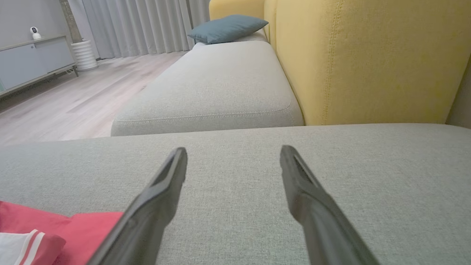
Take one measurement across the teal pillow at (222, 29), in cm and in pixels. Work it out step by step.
Physical size ≈ 52.7 cm
Edge pixels: (193, 38), (261, 19)
Size in the image = √((261 − 193)² + (38 − 19)²) = 71 px
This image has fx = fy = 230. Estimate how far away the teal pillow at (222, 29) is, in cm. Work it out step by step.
Distance = focal length × physical size ÷ size in the image = 230 × 52.7 ÷ 71 = 170.7 cm
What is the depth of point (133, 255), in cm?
6.3
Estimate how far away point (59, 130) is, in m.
1.49
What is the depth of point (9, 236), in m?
0.20
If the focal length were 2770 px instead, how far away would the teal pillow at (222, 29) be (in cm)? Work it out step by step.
Distance = focal length × physical size ÷ size in the image = 2770 × 52.7 ÷ 71 = 2056.0 cm
